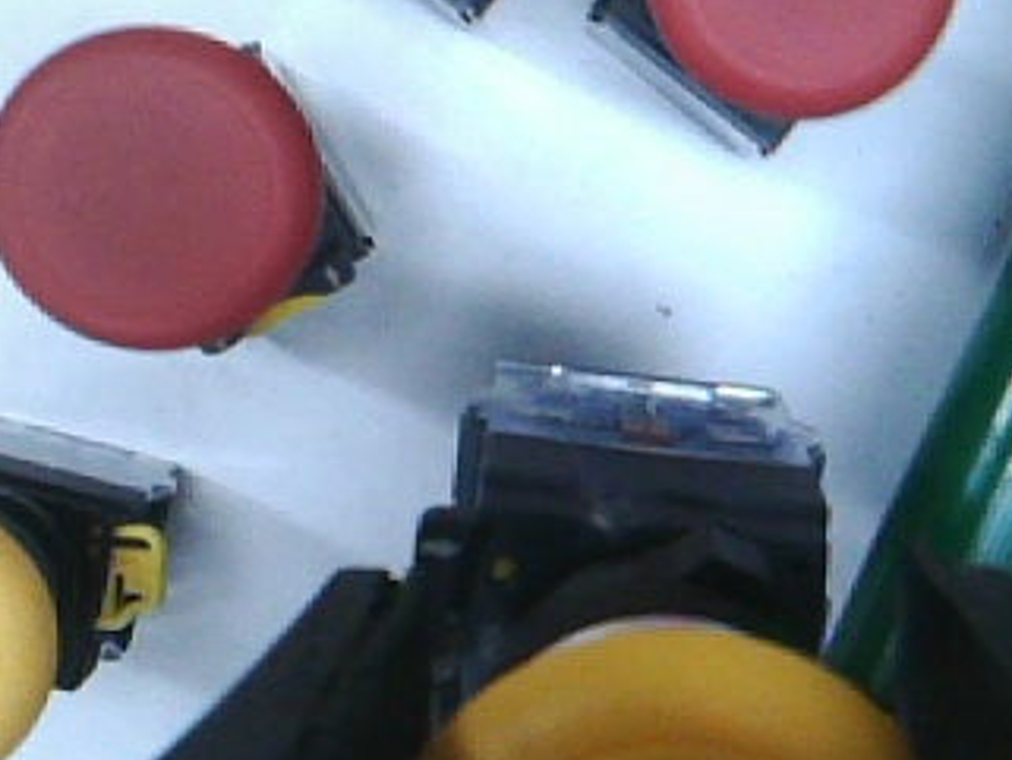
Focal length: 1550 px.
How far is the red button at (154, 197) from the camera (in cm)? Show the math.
Real span ≈ 3.7 cm
Opposite edges: (154, 29), (154, 345)
Span in the image = 345 - 29 = 316 px
Distance from the camera = focal length · real span / span in the image = 1550 · 3.7 / 316 = 18.1 cm
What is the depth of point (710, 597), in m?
0.143
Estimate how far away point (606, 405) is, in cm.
17.0
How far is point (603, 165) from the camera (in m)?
0.262
